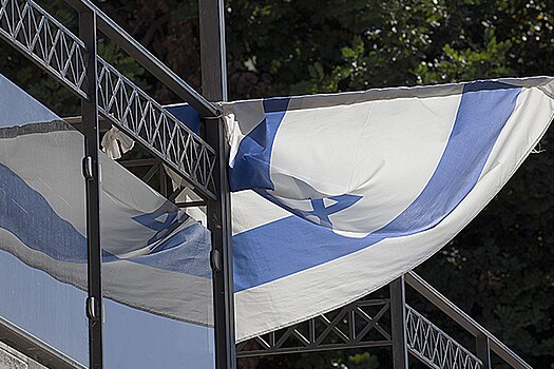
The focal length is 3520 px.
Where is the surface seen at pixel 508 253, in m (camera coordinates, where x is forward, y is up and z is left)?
(35.66, -0.70, -2.34)

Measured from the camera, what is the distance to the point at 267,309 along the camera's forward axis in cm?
1440

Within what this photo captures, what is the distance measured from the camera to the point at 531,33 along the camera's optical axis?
3663 centimetres

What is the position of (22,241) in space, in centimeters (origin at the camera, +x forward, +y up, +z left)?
(1025, -17, 74)

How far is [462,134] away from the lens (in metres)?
14.8

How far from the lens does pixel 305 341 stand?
59.6ft

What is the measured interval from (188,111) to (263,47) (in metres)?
22.6

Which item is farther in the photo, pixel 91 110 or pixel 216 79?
pixel 216 79

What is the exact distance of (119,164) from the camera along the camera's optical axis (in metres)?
12.0

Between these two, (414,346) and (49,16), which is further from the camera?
(414,346)

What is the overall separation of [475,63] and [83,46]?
21.8 m

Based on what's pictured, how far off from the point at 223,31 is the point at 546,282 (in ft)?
65.1

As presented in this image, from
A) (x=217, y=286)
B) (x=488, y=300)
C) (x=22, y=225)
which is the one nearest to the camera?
(x=22, y=225)

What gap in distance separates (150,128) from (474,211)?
2.24m

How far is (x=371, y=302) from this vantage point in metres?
17.8

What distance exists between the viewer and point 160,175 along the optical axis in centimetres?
1345

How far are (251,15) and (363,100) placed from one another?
71.2 feet

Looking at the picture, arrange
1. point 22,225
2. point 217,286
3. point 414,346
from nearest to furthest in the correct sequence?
point 22,225 → point 217,286 → point 414,346

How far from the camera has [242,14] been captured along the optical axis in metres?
36.4

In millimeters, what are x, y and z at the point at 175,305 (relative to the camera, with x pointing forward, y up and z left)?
(12539, -431, 361)

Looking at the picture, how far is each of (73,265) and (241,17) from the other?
83.7 feet

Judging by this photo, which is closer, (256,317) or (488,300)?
(256,317)

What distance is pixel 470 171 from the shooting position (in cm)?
1465
